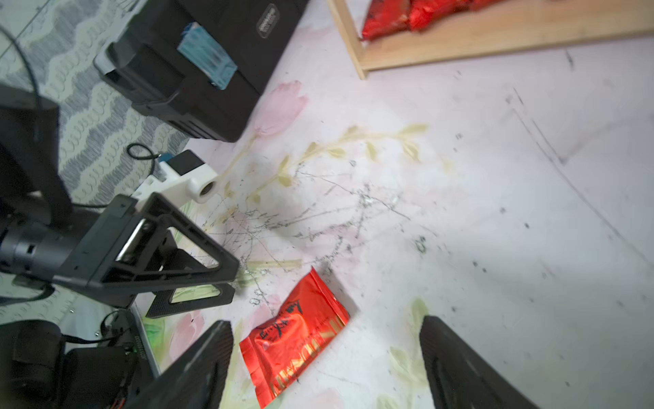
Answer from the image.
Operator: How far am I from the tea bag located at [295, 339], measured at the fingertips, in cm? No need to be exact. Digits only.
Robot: 12
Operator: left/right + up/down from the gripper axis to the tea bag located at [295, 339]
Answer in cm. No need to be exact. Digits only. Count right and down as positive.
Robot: [-3, 10]
